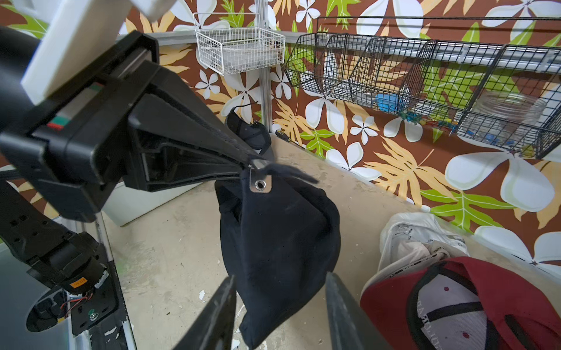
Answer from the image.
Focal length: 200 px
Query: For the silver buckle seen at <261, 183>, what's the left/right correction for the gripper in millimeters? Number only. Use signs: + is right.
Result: -13
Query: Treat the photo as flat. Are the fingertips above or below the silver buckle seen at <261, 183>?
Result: below
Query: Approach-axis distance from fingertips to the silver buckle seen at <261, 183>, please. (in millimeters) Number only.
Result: 53
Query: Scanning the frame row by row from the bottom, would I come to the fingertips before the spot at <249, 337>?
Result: no
